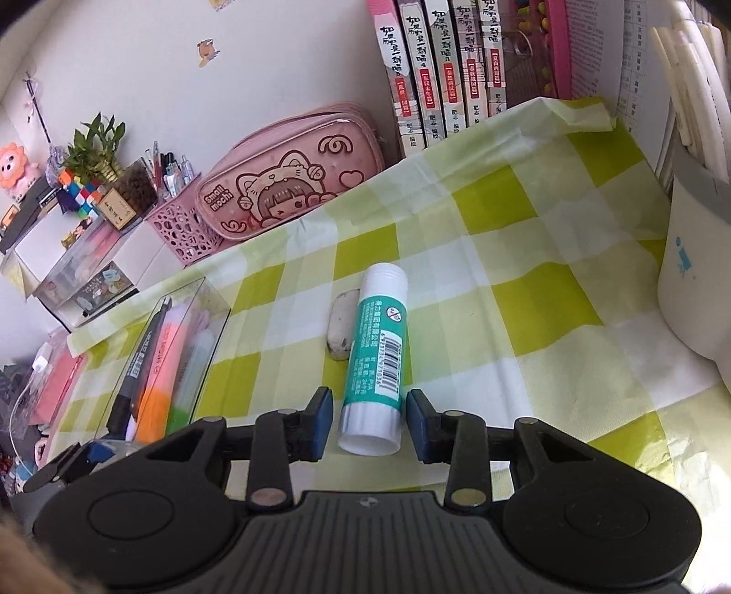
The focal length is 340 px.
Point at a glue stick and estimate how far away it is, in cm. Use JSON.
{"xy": [376, 361], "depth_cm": 15.9}
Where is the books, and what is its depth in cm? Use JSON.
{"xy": [448, 64], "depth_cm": 19.0}
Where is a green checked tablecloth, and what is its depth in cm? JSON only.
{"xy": [526, 293], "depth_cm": 18.7}
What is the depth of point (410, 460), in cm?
15.1
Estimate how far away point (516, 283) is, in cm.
19.5
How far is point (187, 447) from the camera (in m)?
0.073
